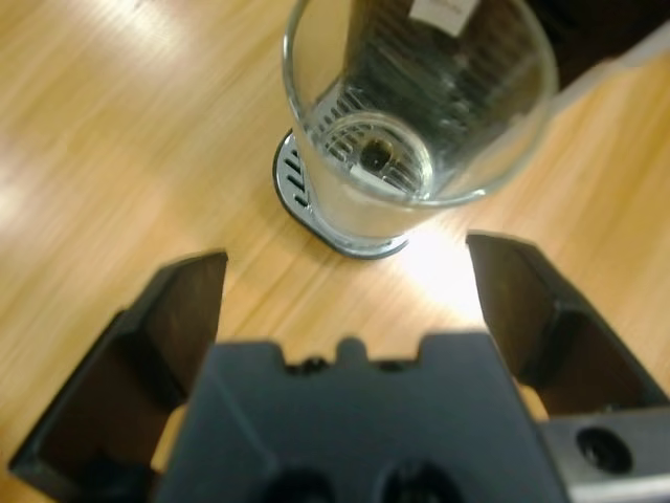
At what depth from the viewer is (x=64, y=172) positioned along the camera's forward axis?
16.7 cm

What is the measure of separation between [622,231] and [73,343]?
0.341 m

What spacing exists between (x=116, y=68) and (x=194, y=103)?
0.048m

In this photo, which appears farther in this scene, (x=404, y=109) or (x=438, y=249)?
(x=438, y=249)

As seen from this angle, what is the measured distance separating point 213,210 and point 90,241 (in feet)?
0.217

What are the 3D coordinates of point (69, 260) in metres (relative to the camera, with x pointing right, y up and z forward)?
(-0.146, 0.006, 0.165)

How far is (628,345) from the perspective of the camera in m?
0.202

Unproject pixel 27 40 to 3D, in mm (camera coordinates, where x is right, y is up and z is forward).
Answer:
(-184, 135, 169)

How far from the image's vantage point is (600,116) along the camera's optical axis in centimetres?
21.3

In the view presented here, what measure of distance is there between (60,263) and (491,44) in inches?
8.64

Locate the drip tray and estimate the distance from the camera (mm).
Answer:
(294, 187), 158 mm

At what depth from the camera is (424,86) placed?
0.130m

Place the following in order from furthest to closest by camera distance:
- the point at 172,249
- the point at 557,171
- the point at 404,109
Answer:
the point at 557,171
the point at 172,249
the point at 404,109

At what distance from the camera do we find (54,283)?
0.535 ft

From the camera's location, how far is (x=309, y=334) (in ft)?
0.584

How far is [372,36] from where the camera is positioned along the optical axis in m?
0.126

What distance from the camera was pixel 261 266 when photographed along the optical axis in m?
0.177

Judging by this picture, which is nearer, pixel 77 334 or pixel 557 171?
pixel 77 334
